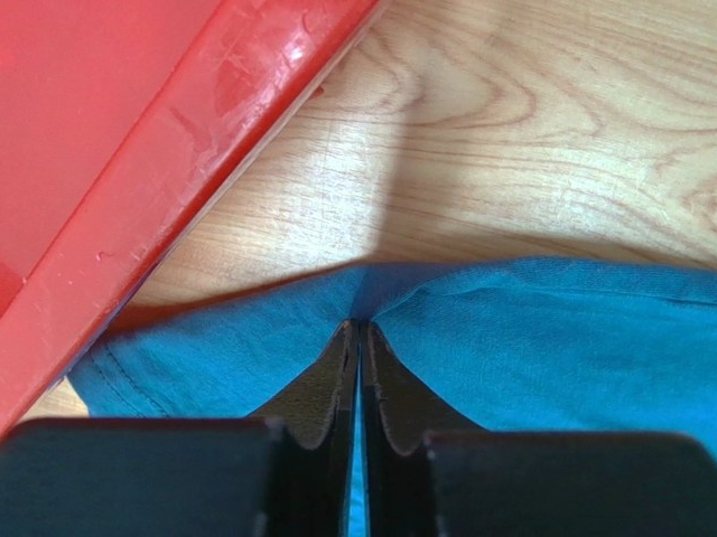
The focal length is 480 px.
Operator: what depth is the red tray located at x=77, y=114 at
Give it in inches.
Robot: roughly 6 inches
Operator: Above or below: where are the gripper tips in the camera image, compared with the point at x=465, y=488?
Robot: above
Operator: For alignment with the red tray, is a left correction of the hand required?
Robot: yes
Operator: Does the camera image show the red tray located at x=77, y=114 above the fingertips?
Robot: yes
